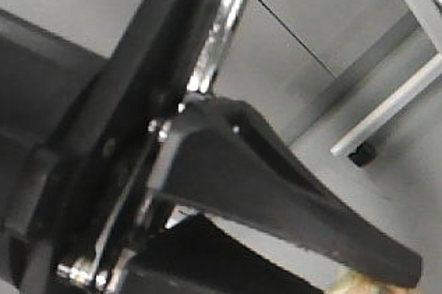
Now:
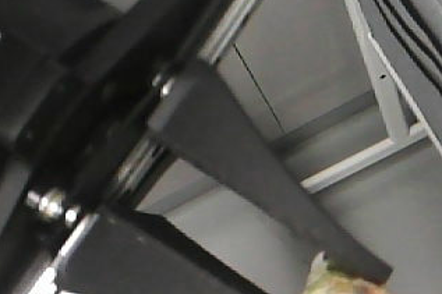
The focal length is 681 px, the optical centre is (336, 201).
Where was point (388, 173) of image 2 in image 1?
out of view
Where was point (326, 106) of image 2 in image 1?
[370, 40]
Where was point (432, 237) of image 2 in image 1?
out of view
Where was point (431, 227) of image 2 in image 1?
out of view
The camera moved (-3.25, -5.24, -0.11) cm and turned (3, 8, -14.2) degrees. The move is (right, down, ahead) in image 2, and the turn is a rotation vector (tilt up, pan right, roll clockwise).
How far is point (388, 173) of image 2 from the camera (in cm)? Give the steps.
Same point in image 1: out of view, so can't triangulate
Estimated depth: about 134.5 cm
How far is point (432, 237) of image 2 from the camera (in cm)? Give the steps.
Same point in image 1: out of view, so can't triangulate
Estimated depth: about 126.4 cm
